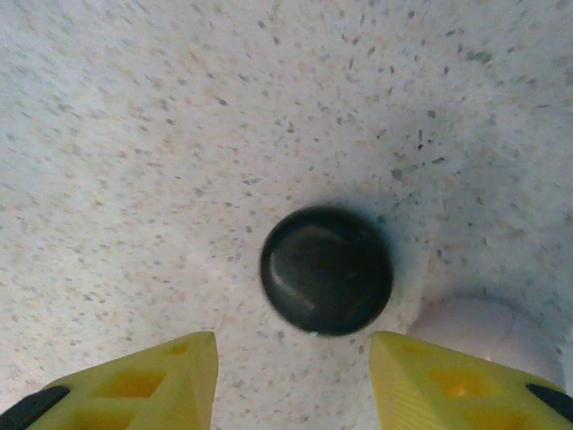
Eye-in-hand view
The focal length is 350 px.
[request] Who's closer to the camera, the point at column 333, row 26 or the point at column 345, row 339?
[reply] the point at column 333, row 26
[request] Depth to the point at column 141, row 38, please.
[reply] 5.8 in
[request] Identify the one closer to the camera: the point at column 457, row 196 or the point at column 146, row 231.
[reply] the point at column 457, row 196
[request] By what amount is the point at column 95, row 121 deeper than the point at column 350, row 227?
[reply] 1.8 in
[request] Please determine how far apart the point at column 141, row 38 and the point at column 457, row 196 are.
[reply] 5.5 in
